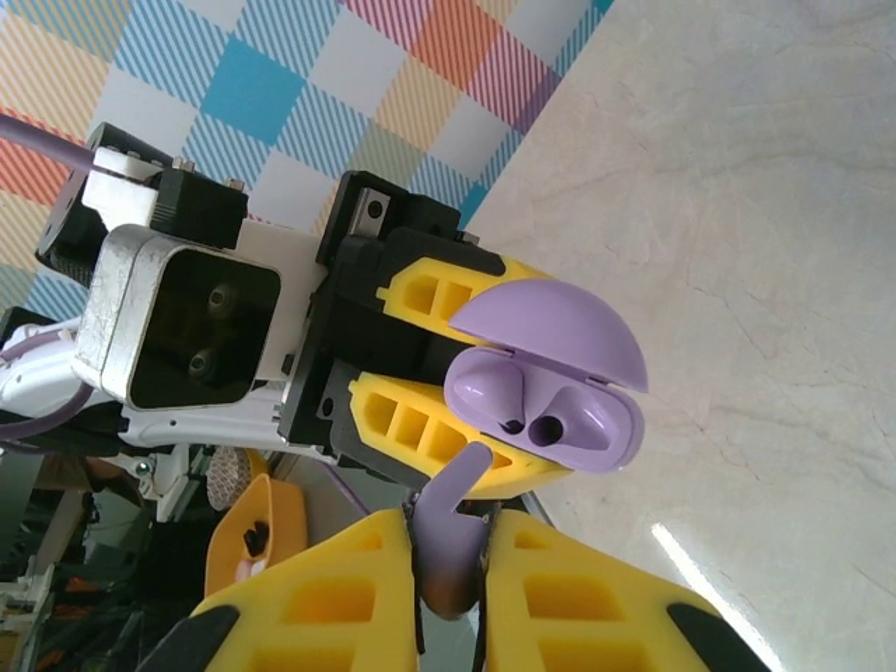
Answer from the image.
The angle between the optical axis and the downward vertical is 55°.
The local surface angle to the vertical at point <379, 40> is 0°.
